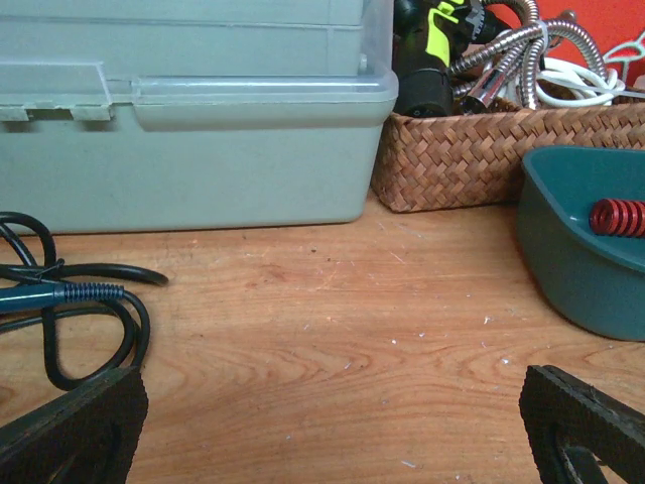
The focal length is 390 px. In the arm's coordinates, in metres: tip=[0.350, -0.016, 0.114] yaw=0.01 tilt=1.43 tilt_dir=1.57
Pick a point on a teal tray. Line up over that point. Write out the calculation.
Teal tray: pixel (590, 274)
Going straight down, the gripper lands: below the image
Offset right in the image: about 0.145 m
Offset up in the image: about 0.112 m
Image right, in the arm's axes = (cos(yaw), sin(yaw)) = (cos(0.01), sin(0.01)) = (1.000, 0.010)
Image up, in the arm's axes = (-sin(yaw), cos(yaw)) = (-0.010, 1.000)
Move = offset right * image right + offset up * image up = 0.145 * (1.000, 0.010) + 0.112 * (-0.010, 1.000) = (0.144, 0.113) m
Goal = tip + move = (0.350, -0.016) + (0.144, 0.113) = (0.494, 0.097) m
Distance to move = sqrt(0.144^2 + 0.113^2) = 0.183 m
Lined up already (within 0.02 m)? 0.183 >= 0.02, so no
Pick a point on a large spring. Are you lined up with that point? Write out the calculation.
Large spring: pixel (615, 217)
Going straight down, the gripper lands: below the image
Offset right in the image: about 0.227 m
Offset up in the image: about 0.211 m
Image right, in the arm's axes = (cos(yaw), sin(yaw)) = (cos(0.01), sin(0.01)) = (1.000, 0.010)
Image up, in the arm's axes = (-sin(yaw), cos(yaw)) = (-0.010, 1.000)
Move = offset right * image right + offset up * image up = 0.227 * (1.000, 0.010) + 0.211 * (-0.010, 1.000) = (0.225, 0.213) m
Goal = tip + move = (0.350, -0.016) + (0.225, 0.213) = (0.575, 0.197) m
Distance to move = sqrt(0.225^2 + 0.213^2) = 0.310 m
Lined up (within 0.02 m)? 0.310 >= 0.02, so no
